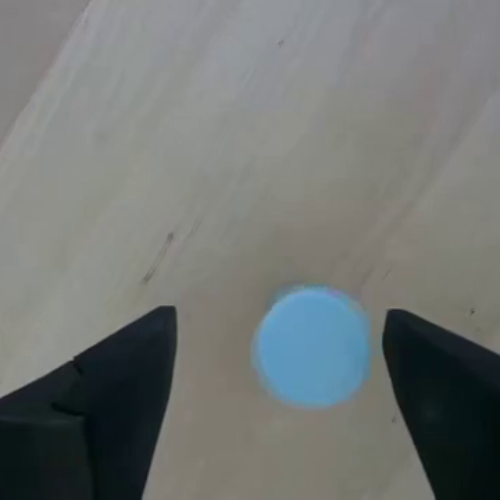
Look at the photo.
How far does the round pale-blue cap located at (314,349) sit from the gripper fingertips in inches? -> I estimate 0.5 in.
